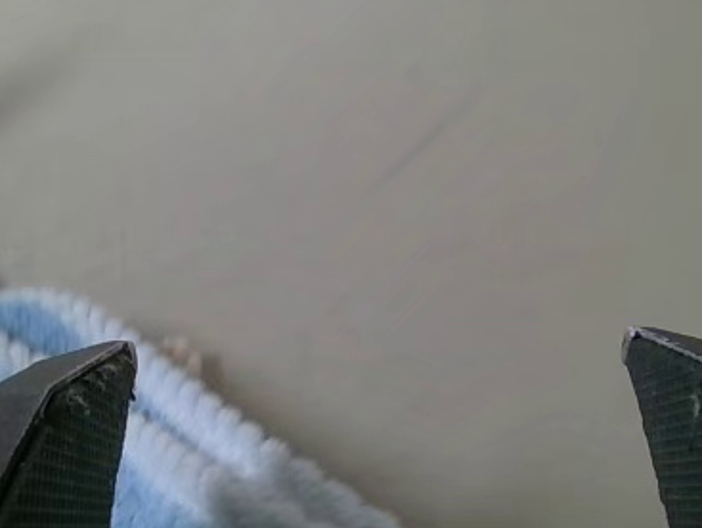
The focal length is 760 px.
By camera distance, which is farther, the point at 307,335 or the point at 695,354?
the point at 307,335

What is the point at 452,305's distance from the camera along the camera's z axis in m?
0.169

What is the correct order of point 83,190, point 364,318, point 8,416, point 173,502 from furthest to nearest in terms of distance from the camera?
point 83,190
point 364,318
point 173,502
point 8,416

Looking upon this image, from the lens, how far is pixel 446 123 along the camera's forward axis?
21.6 centimetres

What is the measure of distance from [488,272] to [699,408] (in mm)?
89

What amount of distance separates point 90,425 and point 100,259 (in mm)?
147

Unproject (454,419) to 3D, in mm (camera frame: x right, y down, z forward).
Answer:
(20, 30, 145)

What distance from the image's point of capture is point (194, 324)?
0.188 m

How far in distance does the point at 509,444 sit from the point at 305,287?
70 mm

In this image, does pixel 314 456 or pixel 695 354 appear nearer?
pixel 695 354

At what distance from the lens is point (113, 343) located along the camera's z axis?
98 mm

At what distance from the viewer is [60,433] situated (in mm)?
73

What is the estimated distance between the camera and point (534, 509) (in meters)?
0.122

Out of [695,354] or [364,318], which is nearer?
[695,354]

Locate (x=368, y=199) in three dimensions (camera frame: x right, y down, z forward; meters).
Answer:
(0.004, -0.017, 0.203)

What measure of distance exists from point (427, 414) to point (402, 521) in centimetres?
2.7

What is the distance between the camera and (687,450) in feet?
0.288

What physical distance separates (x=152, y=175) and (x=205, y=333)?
8.1cm

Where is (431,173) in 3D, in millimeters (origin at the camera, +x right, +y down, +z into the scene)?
(21, -24, 203)

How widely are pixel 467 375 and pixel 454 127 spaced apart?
86 mm

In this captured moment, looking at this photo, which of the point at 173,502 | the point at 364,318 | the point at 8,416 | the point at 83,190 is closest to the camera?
the point at 8,416

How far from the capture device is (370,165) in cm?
21.3

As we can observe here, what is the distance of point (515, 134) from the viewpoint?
20.3 centimetres
